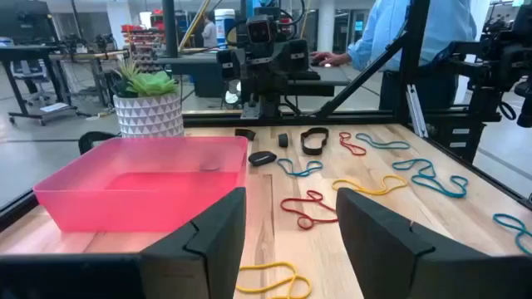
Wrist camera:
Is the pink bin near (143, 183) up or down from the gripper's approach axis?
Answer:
down
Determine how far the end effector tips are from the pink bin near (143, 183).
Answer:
around 42.1 centimetres
